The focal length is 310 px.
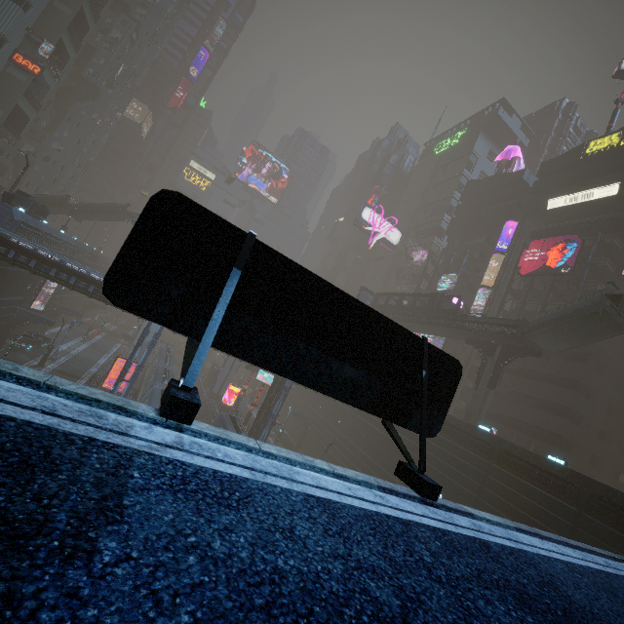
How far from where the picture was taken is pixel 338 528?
3055 millimetres

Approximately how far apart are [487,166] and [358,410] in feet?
223

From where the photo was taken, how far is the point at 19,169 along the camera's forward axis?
60.5 meters

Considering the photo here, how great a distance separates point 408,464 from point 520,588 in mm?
2530

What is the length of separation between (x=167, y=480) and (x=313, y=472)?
7.59ft

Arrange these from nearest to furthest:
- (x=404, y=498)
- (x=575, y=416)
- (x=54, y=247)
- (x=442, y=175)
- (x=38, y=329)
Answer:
1. (x=404, y=498)
2. (x=575, y=416)
3. (x=54, y=247)
4. (x=38, y=329)
5. (x=442, y=175)

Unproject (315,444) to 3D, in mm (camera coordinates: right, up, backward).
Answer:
(499, -19333, -45656)

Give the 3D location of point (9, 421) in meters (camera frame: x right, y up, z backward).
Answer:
(-2.27, -0.82, -2.34)

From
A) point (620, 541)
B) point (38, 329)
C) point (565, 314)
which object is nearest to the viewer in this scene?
point (620, 541)

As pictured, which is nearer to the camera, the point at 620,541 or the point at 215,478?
the point at 215,478

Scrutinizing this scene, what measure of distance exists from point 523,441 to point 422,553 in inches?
1507

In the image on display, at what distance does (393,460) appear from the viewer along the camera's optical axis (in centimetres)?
3291

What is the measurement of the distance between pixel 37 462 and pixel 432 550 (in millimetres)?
3923

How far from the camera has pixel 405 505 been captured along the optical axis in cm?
464

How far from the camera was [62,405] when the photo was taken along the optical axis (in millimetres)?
2934

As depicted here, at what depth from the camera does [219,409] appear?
44375 mm

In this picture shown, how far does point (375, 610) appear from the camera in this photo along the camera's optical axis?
2.18 meters

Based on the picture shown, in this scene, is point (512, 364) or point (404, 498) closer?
point (404, 498)

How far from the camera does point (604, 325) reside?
25.7 meters

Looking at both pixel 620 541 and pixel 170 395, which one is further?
pixel 620 541

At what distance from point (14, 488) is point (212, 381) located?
60.6 meters

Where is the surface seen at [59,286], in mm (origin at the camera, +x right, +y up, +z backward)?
(-34786, 3566, -43062)

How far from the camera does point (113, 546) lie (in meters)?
1.72
